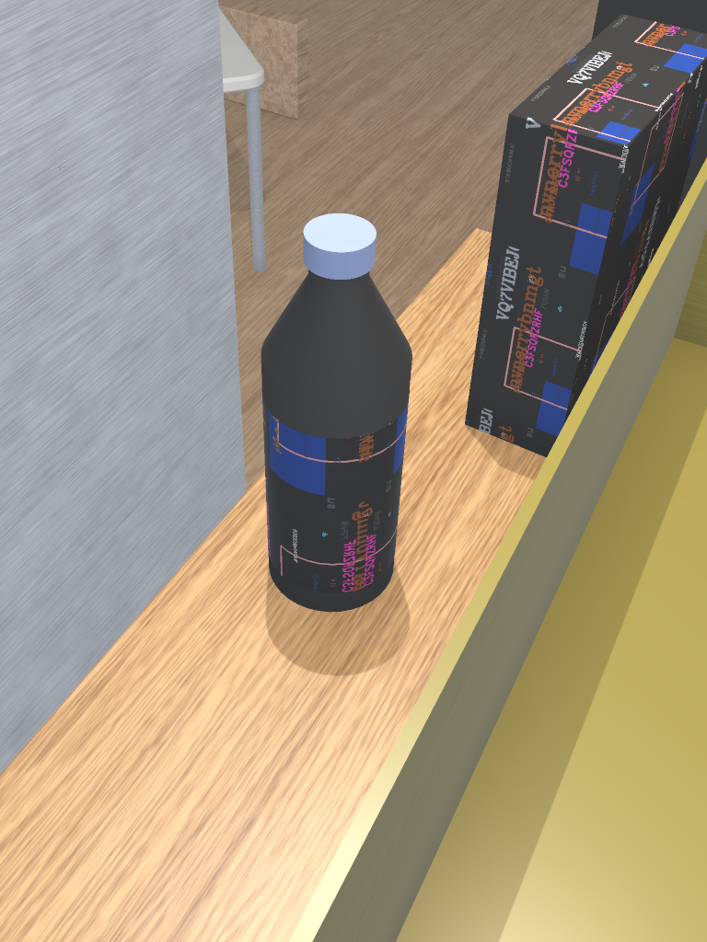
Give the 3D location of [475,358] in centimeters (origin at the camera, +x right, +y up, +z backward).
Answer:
(7.2, 6.7, -62.1)

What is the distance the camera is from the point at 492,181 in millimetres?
2733

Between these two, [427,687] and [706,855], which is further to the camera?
[706,855]

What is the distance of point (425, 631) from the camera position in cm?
54.3

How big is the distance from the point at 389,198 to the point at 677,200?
6.794 ft

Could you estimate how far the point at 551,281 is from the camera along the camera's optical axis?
1.840 feet

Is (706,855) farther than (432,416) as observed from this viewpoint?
No

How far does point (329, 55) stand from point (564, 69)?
2.928 meters

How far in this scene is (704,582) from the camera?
0.568m

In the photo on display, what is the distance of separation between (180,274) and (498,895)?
2.071 ft

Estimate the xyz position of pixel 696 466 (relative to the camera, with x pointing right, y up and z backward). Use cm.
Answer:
(20.7, 0.3, -63.4)

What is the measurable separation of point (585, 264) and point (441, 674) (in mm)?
296

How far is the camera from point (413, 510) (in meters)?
0.605

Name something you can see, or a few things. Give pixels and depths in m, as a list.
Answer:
- box [581, 219]: 0.529 m

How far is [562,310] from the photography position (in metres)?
0.568

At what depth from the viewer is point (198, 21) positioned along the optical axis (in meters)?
0.813

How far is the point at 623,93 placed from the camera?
1.755 ft

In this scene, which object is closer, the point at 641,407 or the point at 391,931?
the point at 391,931
